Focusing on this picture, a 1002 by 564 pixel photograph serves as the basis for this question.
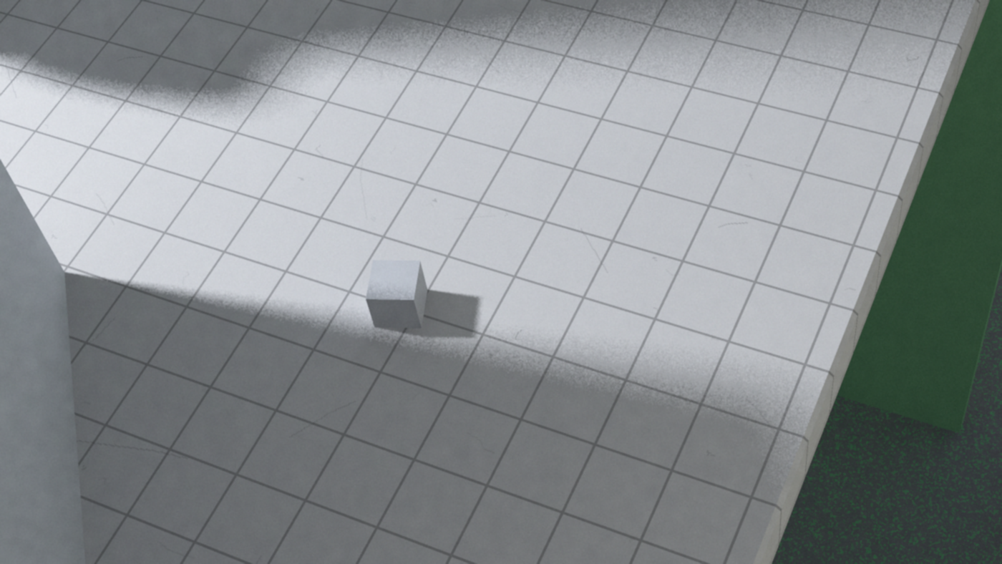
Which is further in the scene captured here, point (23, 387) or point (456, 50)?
point (456, 50)

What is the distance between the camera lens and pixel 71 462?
56.3 cm

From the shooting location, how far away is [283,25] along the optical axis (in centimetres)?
70.3

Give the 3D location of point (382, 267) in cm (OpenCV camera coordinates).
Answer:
(-4.6, -0.6, 58.7)

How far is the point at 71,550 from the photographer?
532 millimetres

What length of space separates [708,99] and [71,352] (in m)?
0.282

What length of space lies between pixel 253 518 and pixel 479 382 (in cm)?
9.7

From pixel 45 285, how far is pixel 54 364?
36 mm

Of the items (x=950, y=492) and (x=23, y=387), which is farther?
(x=950, y=492)

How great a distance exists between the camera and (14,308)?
53.9 centimetres

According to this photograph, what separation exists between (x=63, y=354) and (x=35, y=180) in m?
0.106

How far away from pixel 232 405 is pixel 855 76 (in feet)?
0.960

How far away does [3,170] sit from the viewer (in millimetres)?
573

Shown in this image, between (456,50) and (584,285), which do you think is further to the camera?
(456,50)

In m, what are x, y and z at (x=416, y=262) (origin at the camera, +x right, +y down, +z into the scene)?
(-0.033, -0.008, 0.587)

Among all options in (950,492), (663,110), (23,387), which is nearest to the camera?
(23,387)

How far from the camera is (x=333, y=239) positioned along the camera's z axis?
2.044 ft

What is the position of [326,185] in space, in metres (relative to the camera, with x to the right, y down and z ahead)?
(-0.074, -0.041, 0.641)

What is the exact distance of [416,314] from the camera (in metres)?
0.584

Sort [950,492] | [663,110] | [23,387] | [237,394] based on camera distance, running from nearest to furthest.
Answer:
[23,387]
[237,394]
[663,110]
[950,492]

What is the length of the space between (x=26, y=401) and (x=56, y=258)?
0.361ft

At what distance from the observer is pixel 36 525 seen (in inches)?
19.63

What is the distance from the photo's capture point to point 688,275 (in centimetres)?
59.2
